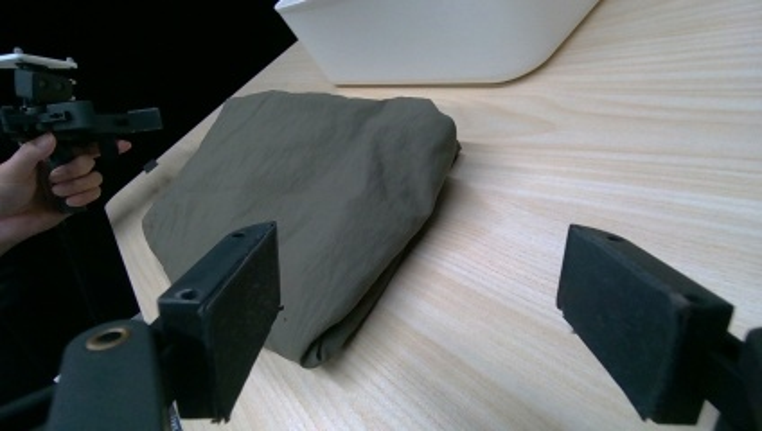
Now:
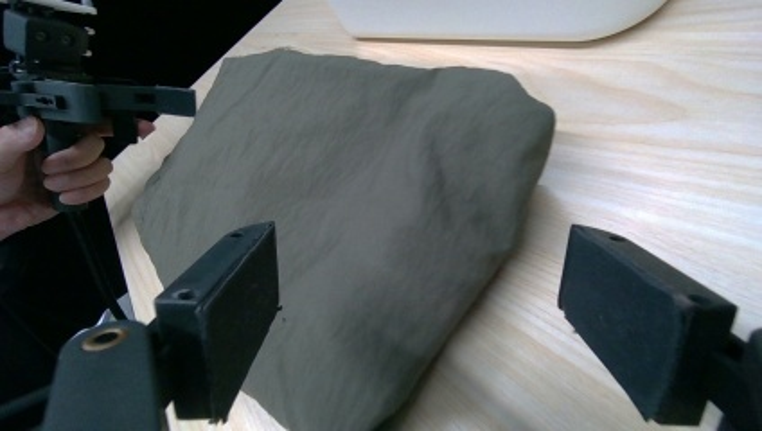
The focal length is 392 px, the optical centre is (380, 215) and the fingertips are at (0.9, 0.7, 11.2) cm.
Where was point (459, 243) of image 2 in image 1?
[391, 209]
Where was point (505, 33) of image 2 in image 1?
[445, 78]
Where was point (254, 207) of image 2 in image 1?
[247, 202]
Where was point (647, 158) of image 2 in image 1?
[529, 157]
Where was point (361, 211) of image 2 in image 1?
[326, 197]
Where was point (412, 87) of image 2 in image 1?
[368, 112]
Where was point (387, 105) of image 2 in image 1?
[350, 125]
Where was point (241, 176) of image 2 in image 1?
[238, 182]
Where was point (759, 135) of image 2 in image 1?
[593, 138]
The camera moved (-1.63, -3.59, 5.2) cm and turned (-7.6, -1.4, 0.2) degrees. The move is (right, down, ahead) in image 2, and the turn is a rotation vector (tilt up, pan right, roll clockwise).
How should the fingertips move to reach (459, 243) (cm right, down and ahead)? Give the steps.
Match in image 1: (391, 209)
Lens distortion: small
Corrected for the turn = (391, 209) rotated by (7.6, 1.4, -0.2) degrees = (401, 156)
Shift in y = 156 - 243 = -87 px
Pixels from centre = 156 - 215 = -59 px
Depth = (focal length · move down - pixels from centre · move ahead) / shift = (392 · (-3.59) - (-59) · 5.2) / (-87) = (-1407.28 - (-306.8)) / (-87) = -1100.48 / (-87) = 12.6 cm
Right of the camera = (x - centre x) · depth / focal length = (459 - 380) · 12.6 / 392 = 2.5 cm
Down from the camera = (y - centre y) · depth / focal length = (243 - 215) · 12.6 / 392 = 0.9 cm
From the fingertips = (right, down, depth) - fingertips = (2.5, 0.9, 12.6) - (0.9, 0.7, 11.2) = (1.6, 0.2, 1.4) cm
If I closed now, would that point be between the fingertips? maybe
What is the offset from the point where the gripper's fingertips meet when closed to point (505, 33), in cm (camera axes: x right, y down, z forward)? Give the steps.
Match in image 1: (445, 78)
Lens distortion: small
Corrected for the turn = (445, 78) rotated by (7.6, 1.4, -0.2) degrees = (458, 15)
Shift in x = 458 - 505 = -47 px
Pixels from centre = 458 - 380 = 78 px
Depth = (focal length · move right - pixels from centre · move ahead) / shift = (392 · (-1.63) - 78 · 5.2) / (-47) = (-638.96 - 405.6) / (-47) = -1044.56 / (-47) = 22.2 cm
Right of the camera = (x - centre x) · depth / focal length = (505 - 380) · 22.2 / 392 = 7.1 cm
Down from the camera = (y - centre y) · depth / focal length = (33 - 215) · 22.2 / 392 = -10.3 cm
From the fingertips = (right, down, depth) - fingertips = (7.1, -10.3, 22.2) - (0.9, 0.7, 11.2) = (6.2, -11.0, 11.0) cm
If I closed now, would that point be between the fingertips? no
